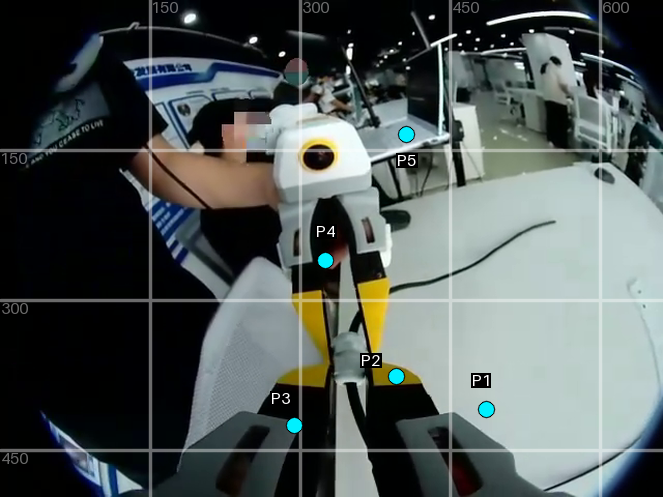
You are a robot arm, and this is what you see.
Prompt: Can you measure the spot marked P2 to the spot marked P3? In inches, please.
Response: 2.1

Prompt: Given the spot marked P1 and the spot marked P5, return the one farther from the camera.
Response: spot marked P5

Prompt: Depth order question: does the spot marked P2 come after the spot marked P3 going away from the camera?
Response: yes

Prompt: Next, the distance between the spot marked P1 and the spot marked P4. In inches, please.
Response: 10.3

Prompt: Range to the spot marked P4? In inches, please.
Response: 7.8

